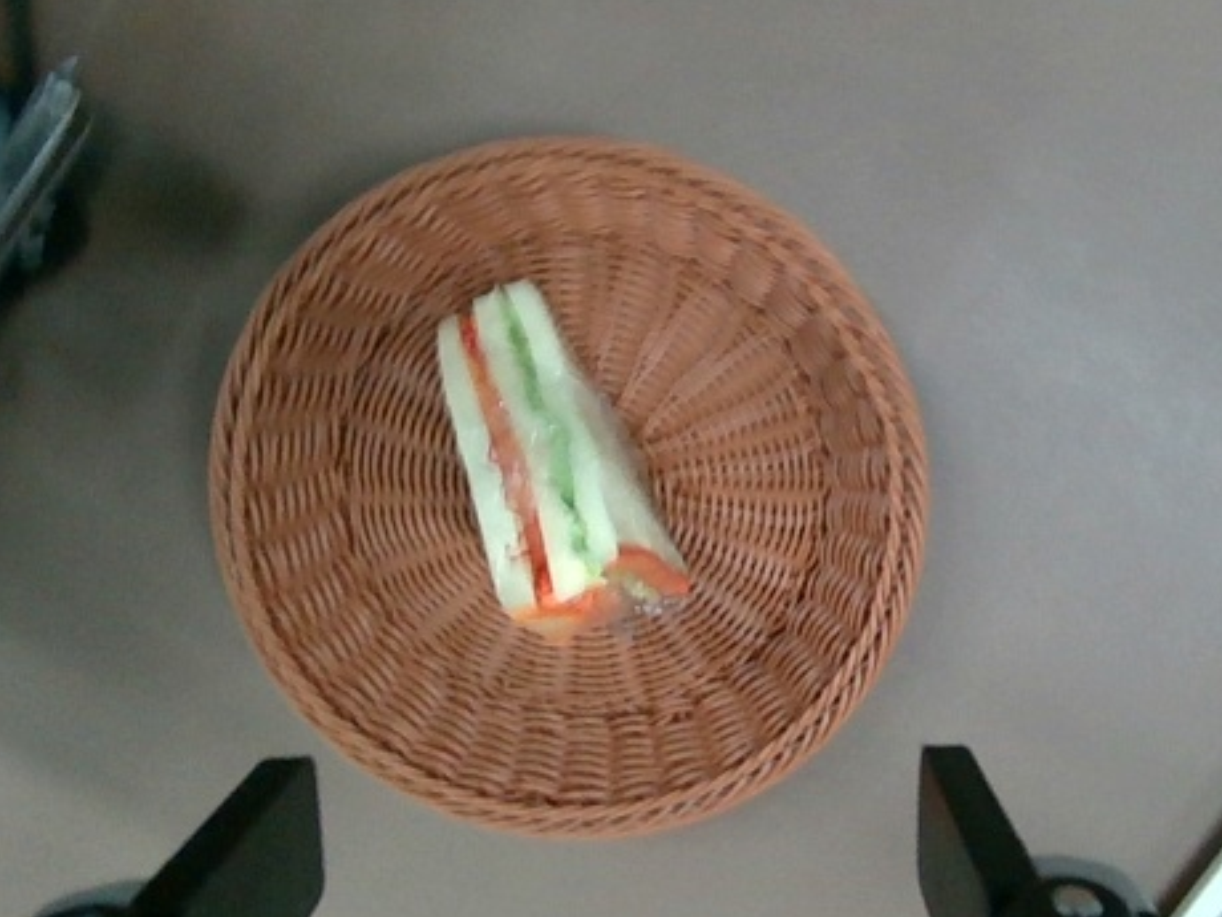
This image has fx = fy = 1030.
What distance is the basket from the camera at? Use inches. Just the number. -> 18.7
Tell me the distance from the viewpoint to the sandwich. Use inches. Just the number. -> 15.0
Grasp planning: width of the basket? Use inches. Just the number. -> 11.6
